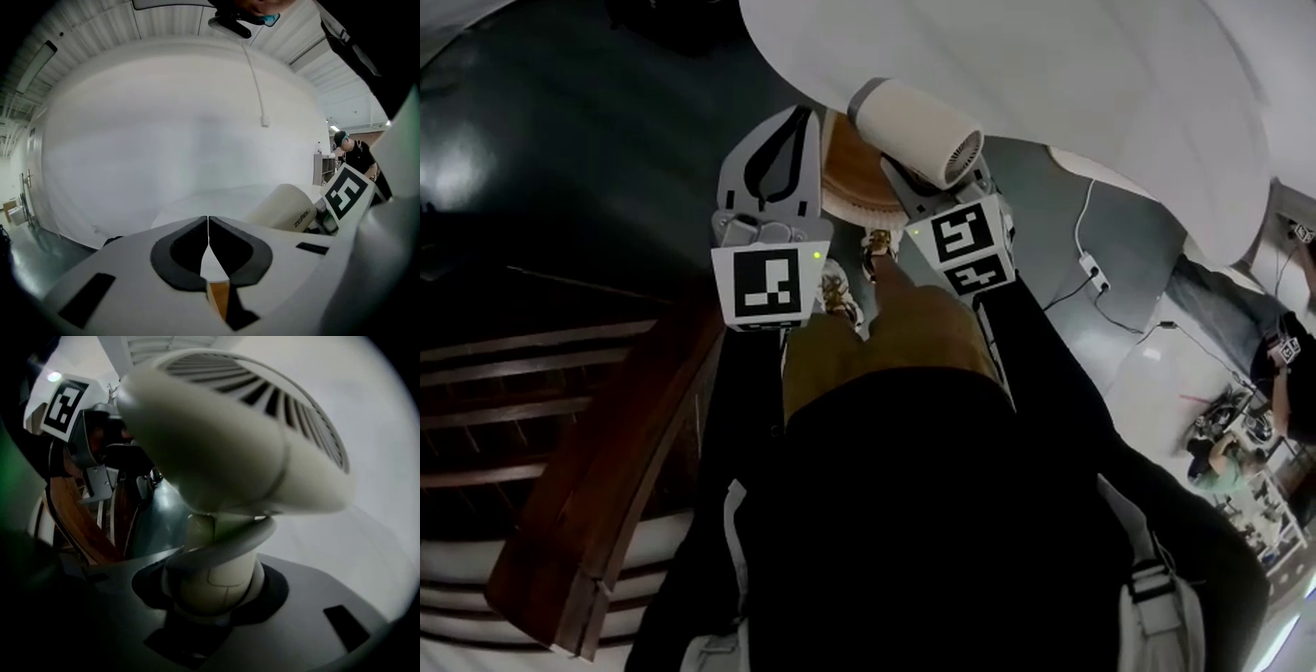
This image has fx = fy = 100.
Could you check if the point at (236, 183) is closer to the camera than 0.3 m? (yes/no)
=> No
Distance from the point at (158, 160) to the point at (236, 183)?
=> 0.572 m
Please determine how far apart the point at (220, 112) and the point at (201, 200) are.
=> 0.642 m
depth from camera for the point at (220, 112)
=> 0.682 m
